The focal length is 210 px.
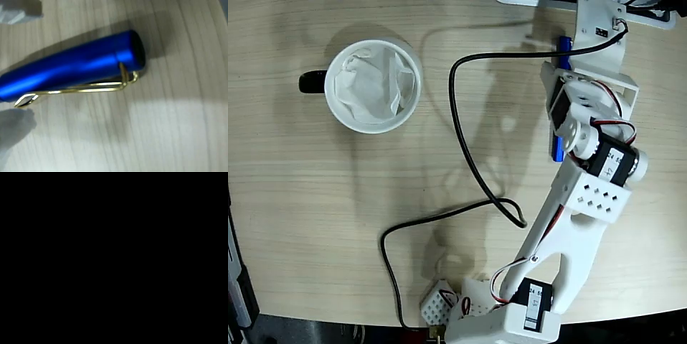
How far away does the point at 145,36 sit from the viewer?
66mm

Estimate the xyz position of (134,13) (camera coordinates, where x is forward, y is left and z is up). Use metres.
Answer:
(0.066, -0.004, 0.025)

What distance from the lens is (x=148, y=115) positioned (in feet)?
0.221

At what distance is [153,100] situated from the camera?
0.219 feet

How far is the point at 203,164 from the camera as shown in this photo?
61mm

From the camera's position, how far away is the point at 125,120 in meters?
0.070

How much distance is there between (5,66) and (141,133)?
0.231 ft

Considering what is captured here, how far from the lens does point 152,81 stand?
2.61 inches

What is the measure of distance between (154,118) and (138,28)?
29mm

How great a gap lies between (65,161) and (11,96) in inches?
1.37

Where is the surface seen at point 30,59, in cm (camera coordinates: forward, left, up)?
(8.0, 3.9, 1.3)

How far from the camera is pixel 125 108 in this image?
0.230 feet

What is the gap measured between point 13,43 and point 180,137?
0.266 ft

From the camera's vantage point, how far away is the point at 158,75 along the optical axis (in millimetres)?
66

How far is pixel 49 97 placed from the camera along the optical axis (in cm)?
8.1

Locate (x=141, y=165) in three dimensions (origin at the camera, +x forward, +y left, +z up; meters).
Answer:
(0.069, -0.006, -0.025)

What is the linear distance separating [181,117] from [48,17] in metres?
0.063

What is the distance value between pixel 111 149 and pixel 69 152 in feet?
0.063
